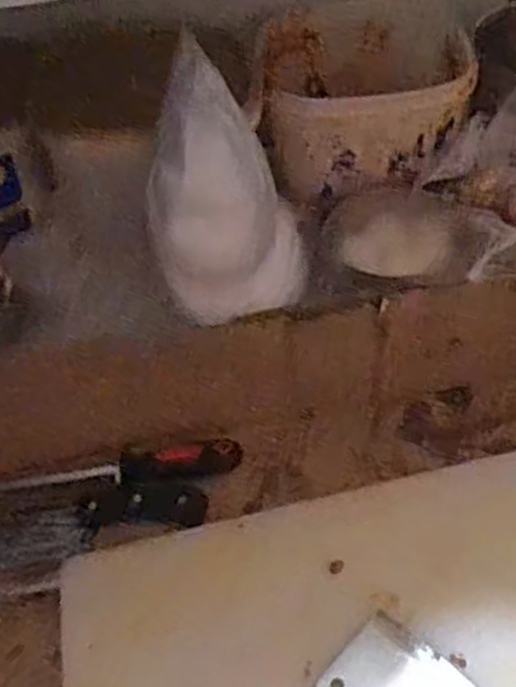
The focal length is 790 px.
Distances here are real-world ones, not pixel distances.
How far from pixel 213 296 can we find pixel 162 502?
0.189 meters

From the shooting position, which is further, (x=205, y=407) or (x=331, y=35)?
(x=331, y=35)

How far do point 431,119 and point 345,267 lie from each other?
0.607ft

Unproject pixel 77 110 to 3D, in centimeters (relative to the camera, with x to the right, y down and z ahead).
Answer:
(-17.0, -22.0, 73.5)

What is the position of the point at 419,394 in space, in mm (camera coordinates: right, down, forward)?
(157, 49, 777)

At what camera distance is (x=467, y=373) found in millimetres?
777

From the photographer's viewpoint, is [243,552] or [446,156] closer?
[243,552]

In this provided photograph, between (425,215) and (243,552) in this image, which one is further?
(425,215)

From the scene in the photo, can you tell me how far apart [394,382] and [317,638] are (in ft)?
0.834

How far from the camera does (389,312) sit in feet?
2.468

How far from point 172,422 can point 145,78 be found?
0.334 metres

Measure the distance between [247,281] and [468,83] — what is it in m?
0.309

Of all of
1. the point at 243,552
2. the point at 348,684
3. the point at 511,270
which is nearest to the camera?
the point at 348,684

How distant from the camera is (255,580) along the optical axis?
656mm

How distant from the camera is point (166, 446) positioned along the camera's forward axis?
28.25 inches

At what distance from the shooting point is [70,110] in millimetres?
734

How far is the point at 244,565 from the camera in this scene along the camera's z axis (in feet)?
2.196

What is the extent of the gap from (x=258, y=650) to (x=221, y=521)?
5.29 inches

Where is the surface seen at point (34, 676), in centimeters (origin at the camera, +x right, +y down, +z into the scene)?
(-17.5, 25.9, 65.2)

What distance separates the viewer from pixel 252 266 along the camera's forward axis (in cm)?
66.8

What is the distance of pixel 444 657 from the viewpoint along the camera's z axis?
1.997ft

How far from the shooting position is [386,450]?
78.0 cm

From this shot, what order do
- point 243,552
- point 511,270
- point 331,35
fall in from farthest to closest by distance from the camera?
point 331,35 > point 511,270 > point 243,552
